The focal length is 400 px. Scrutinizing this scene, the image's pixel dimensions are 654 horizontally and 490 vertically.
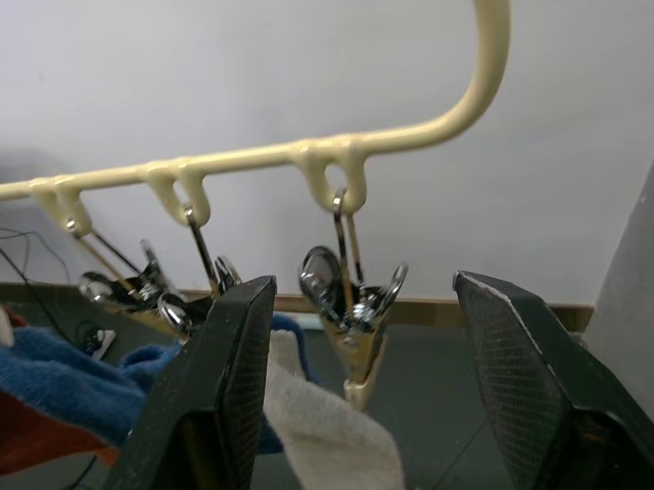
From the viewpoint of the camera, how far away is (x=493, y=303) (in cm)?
8.5

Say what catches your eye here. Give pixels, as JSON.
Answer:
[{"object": "end clip", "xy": [352, 317]}]

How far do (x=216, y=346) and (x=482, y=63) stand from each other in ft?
0.332

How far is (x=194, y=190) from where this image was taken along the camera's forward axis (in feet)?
0.652

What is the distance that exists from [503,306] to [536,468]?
0.029 metres

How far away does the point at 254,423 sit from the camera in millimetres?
82

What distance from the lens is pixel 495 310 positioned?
84 mm

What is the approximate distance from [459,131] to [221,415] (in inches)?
5.29

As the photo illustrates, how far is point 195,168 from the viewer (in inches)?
7.48

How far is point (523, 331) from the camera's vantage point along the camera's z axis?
72 millimetres

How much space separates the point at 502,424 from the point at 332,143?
4.84 inches

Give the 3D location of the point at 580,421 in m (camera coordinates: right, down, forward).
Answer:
(0.037, 0.026, 0.059)

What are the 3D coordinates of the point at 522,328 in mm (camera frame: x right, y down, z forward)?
(35, 15, 72)

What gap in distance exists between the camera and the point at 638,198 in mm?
724

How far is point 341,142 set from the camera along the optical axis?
166mm
